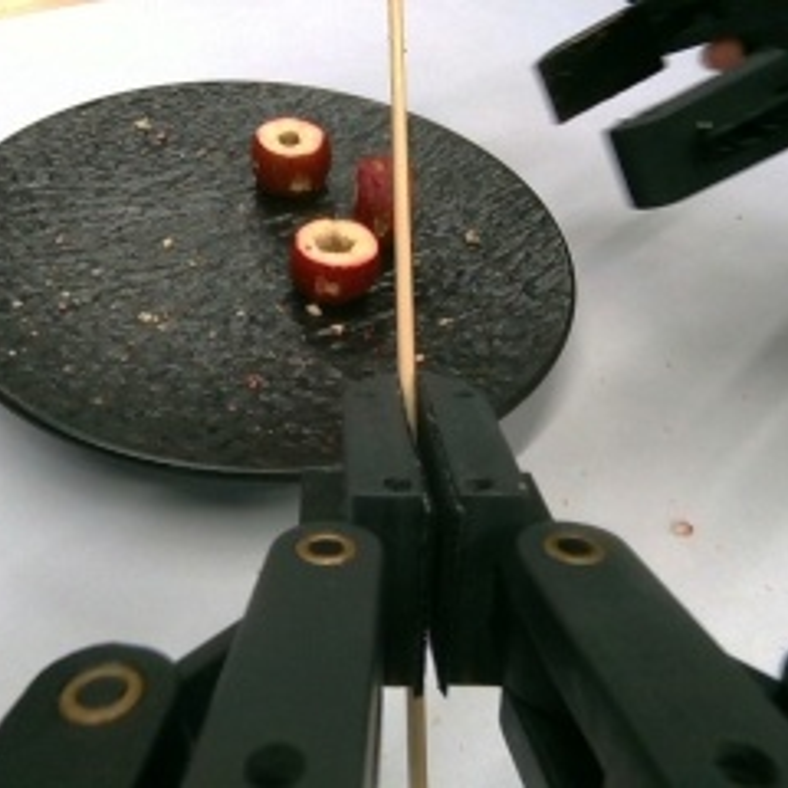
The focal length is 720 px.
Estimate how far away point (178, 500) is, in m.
0.190
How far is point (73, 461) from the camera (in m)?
0.195
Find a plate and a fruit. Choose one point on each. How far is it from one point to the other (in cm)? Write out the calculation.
Plate: pixel (119, 313), depth ≈ 21.8 cm
Fruit: pixel (336, 267), depth ≈ 22.3 cm
Gap across the image ≈ 6.8 cm
Depth gap = 22.3 - 21.8 = 0.5 cm
Straight-line distance = √(gap across the image² + depth gap²) = √(6.8² + 0.5²) = 6.8 cm
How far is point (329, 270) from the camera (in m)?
0.224
